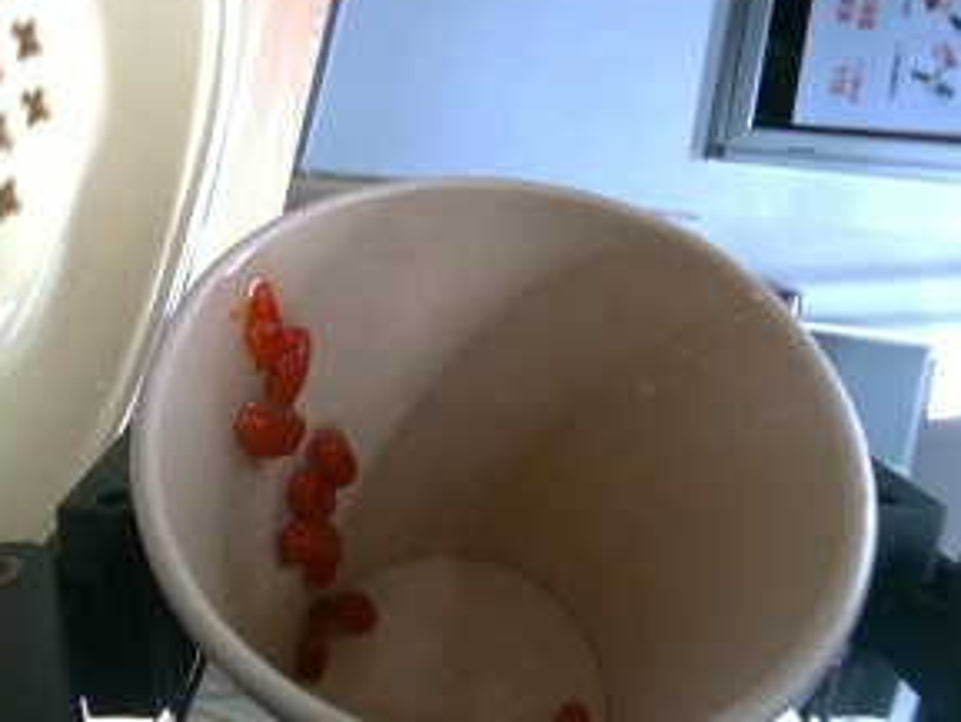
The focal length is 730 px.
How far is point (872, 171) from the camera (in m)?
1.30
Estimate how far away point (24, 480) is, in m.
0.12
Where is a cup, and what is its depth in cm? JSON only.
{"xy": [606, 517], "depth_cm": 11.6}
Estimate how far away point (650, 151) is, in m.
1.42
